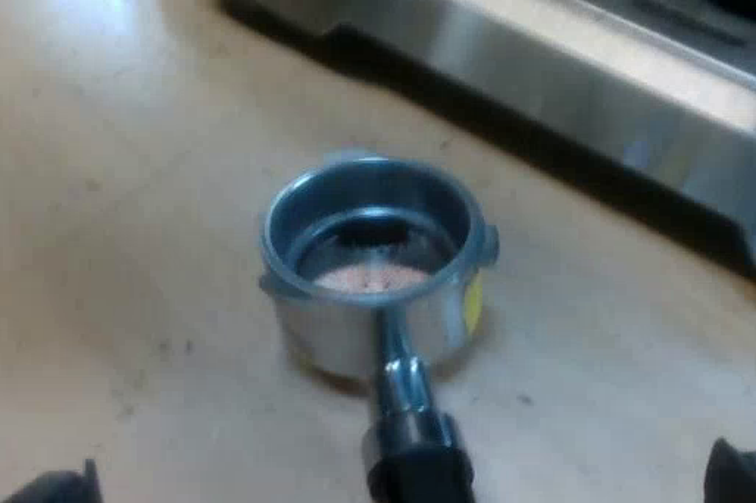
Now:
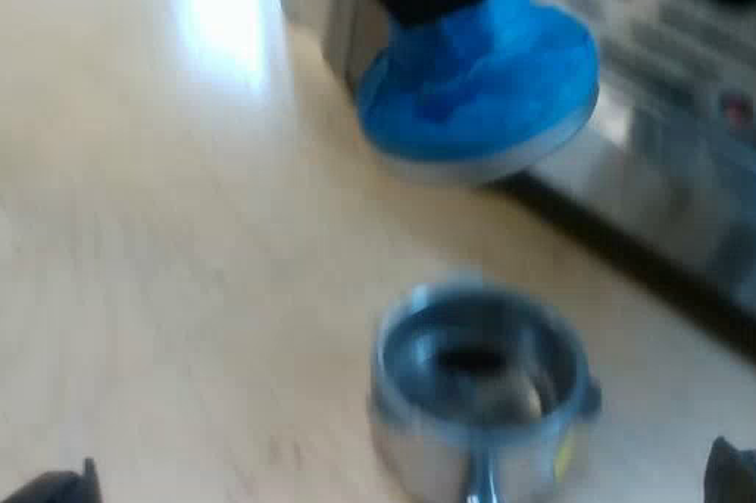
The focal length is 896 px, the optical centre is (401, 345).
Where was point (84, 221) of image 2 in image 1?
out of view
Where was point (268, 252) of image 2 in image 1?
[142, 155]
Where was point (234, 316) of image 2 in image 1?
[110, 220]
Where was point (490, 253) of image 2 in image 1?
[376, 142]
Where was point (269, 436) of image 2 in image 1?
[158, 332]
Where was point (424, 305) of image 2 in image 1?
[308, 177]
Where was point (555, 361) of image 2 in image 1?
[447, 223]
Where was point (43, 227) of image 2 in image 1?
out of view
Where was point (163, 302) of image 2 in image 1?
[31, 211]
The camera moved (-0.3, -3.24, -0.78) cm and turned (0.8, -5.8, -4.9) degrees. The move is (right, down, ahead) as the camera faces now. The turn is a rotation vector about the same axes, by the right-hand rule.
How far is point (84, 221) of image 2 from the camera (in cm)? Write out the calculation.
Same point in image 1: out of view, so can't triangulate
Depth by eye ≈ 33.4 cm
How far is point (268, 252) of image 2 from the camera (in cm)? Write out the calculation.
Same point in image 1: (142, 155)
Lens distortion: small
Corrected for the turn = (142, 155) rotated by (-0.8, 5.8, 4.9) degrees = (254, 155)
Disparity in y = 155 − 252 = -97 px
Pixels from centre = 155 − 345 = -190 px
Depth = (focal length × move down − pixels from centre × move ahead) / disparity = (896 × (-3.24) − (-190) × (-0.78)) / (-97) = (-2903.04 − 148.2) / (-97) = -3051.24 / (-97) = 31.5 cm
